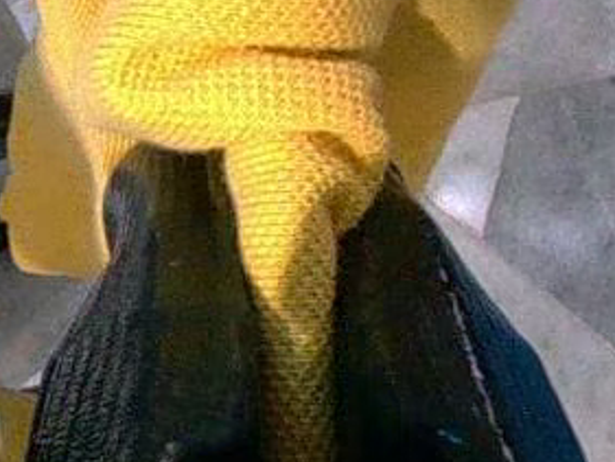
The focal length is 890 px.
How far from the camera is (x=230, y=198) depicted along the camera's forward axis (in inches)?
2.69

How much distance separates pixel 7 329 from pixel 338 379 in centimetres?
83.7

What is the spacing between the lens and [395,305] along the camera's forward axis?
0.065 meters

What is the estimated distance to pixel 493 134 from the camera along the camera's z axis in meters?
0.946

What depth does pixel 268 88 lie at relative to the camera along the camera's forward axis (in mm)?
66

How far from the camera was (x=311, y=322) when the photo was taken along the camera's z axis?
65mm

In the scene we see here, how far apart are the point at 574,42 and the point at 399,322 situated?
993 mm

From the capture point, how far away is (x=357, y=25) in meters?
0.069

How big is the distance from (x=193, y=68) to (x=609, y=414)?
86.3 centimetres

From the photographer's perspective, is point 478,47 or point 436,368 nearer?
point 436,368

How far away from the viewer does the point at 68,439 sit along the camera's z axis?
5.8cm

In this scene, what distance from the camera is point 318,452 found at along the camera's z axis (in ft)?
0.209

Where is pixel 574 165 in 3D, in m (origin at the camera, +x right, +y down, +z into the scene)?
(0.274, -0.071, 0.941)

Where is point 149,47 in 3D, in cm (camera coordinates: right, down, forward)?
(-1.3, -1.5, 6.9)

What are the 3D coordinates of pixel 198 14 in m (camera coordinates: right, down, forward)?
(-0.009, -0.017, 0.067)

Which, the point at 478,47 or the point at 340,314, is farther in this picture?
the point at 478,47

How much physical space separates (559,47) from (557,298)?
0.942 feet

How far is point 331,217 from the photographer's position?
6.8 centimetres

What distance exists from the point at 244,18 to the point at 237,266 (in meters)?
0.019
